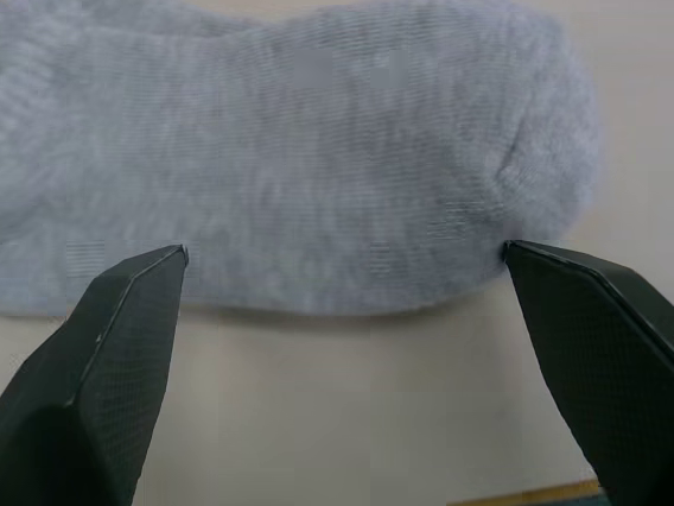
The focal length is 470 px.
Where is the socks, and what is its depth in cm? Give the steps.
Pixel: (272, 162)
Endpoints: (256, 23), (256, 308)
Size in pixels = 308 - 23 = 285 px
Actual size ≈ 6.9 cm
Distance from the camera = focal length · actual size / size in pixels = 470 · 6.9 / 285 = 11.4 cm
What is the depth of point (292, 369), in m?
0.11
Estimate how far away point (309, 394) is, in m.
0.11
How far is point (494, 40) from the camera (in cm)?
9.5
